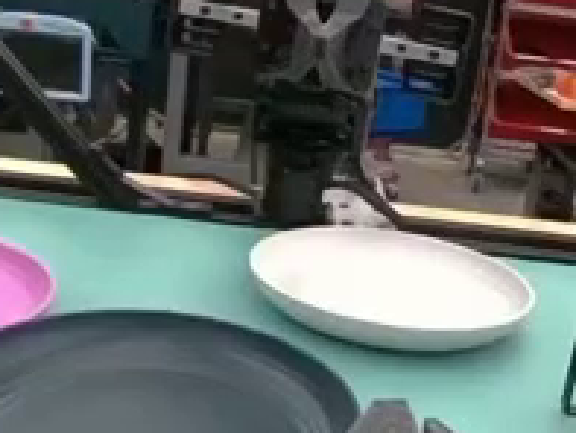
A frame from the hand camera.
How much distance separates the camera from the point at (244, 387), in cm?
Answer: 47.7
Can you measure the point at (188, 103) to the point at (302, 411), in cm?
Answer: 225.2
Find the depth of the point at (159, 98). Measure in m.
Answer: 2.733
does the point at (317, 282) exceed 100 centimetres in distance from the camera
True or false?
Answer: false
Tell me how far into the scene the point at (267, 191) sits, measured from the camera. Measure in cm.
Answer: 74.2
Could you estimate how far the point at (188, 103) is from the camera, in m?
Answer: 2.652
